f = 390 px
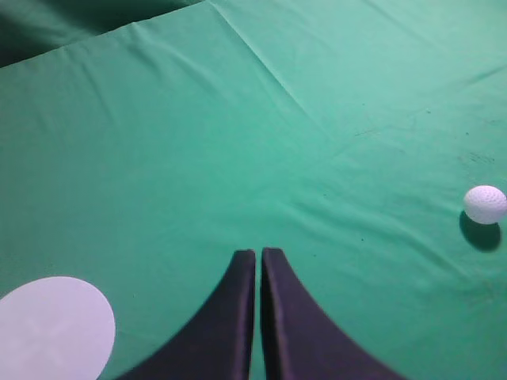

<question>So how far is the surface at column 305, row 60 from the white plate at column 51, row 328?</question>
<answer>448 mm.</answer>
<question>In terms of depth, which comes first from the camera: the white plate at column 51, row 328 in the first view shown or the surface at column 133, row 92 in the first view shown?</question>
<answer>The white plate at column 51, row 328 in the first view shown.</answer>
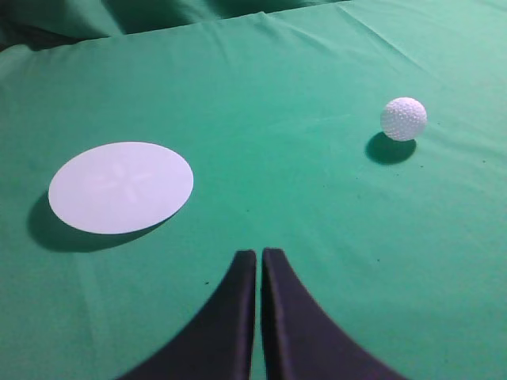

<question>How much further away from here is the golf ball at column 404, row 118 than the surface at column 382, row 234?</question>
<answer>60 mm.</answer>
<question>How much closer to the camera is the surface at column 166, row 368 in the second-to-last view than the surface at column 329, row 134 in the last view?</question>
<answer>327 mm.</answer>
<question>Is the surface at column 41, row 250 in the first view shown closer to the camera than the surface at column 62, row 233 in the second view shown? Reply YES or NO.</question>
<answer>NO.</answer>
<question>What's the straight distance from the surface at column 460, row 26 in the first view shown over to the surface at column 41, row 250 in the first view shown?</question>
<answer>649 mm.</answer>
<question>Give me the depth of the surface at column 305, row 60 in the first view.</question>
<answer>561 mm.</answer>
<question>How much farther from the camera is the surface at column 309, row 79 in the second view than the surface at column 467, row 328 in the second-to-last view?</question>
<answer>126 mm.</answer>
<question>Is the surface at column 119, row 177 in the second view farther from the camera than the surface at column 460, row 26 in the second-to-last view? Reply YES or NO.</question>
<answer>NO.</answer>
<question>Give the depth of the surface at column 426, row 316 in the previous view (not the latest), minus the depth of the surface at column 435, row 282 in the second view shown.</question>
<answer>108 mm.</answer>
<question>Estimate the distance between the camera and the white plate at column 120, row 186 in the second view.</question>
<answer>338 mm.</answer>
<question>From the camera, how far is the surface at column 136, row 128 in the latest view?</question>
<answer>424 mm.</answer>
